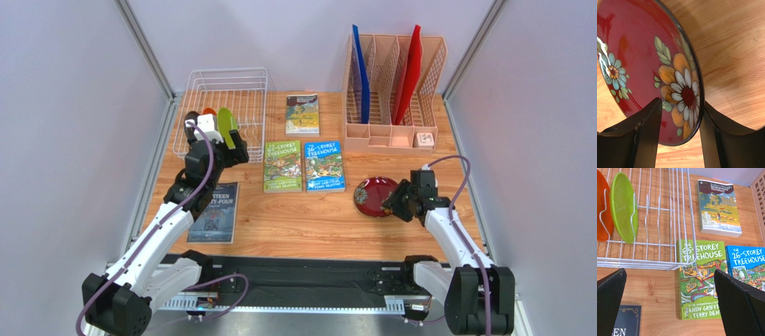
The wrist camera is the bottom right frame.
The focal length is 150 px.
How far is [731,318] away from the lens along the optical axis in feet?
0.351

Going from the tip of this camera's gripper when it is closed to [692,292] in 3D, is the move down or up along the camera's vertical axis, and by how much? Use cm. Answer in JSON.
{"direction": "down", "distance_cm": 7.3}

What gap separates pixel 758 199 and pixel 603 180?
51.2 centimetres

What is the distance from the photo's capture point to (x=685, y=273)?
0.370m

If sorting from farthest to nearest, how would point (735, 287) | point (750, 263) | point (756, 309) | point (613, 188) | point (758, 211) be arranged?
point (758, 211), point (750, 263), point (613, 188), point (735, 287), point (756, 309)

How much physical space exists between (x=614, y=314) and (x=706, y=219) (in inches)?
15.48

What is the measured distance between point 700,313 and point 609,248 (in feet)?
0.872

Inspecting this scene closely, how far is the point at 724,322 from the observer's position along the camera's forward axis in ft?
0.395

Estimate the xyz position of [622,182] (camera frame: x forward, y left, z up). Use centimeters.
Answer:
(30.4, 12.1, 14.3)

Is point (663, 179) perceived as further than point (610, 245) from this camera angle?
Yes

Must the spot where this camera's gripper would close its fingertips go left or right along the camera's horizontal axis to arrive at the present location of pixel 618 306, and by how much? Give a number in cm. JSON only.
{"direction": "left", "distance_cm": 4.1}

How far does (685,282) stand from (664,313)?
84 mm

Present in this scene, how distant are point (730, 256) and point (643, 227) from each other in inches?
9.92

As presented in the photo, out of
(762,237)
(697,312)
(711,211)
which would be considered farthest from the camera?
(762,237)

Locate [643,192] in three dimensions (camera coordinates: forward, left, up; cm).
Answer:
(45.7, 11.6, 18.2)

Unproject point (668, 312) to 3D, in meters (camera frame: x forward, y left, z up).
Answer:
(0.346, 0.029, -0.139)

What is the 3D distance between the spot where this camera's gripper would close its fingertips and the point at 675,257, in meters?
0.252

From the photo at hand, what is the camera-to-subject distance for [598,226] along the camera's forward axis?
301mm

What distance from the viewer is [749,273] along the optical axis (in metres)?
0.425

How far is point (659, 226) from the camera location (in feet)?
1.401

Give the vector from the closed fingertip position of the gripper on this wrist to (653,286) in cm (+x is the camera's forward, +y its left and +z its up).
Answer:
(21.0, 5.5, -6.3)

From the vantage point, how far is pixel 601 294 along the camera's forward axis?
0.091 metres

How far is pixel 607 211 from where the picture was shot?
33.7 cm

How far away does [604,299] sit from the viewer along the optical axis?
0.315 ft

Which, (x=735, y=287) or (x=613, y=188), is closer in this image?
(x=735, y=287)

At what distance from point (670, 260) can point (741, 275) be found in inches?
7.65

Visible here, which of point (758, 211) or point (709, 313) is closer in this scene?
point (709, 313)
